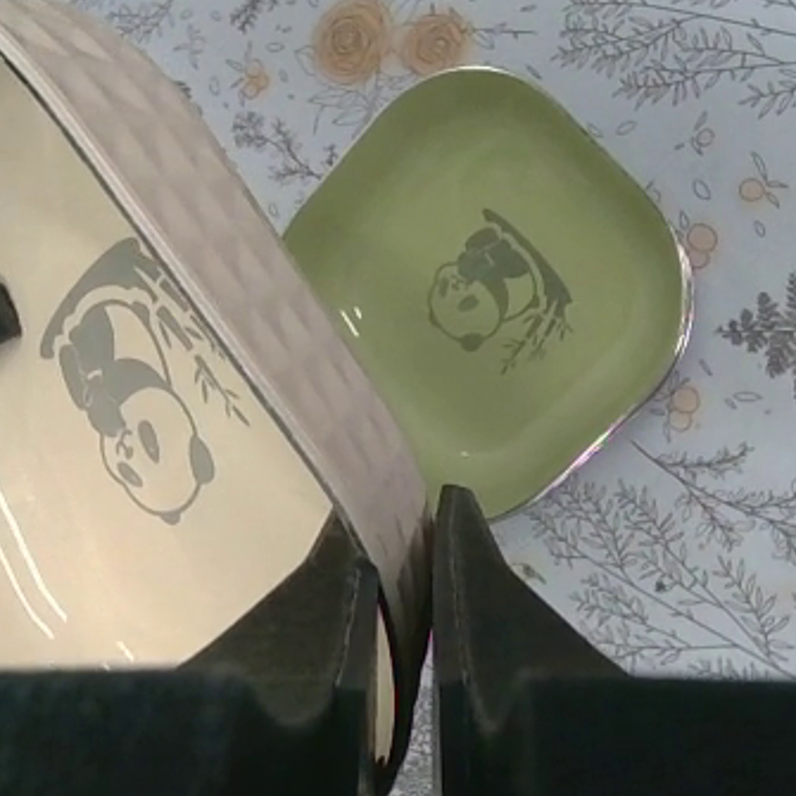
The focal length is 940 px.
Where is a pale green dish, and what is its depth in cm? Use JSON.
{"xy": [500, 274], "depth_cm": 36.0}
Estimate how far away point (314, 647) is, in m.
0.083
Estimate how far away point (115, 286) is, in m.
0.180
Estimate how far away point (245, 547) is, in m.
0.176
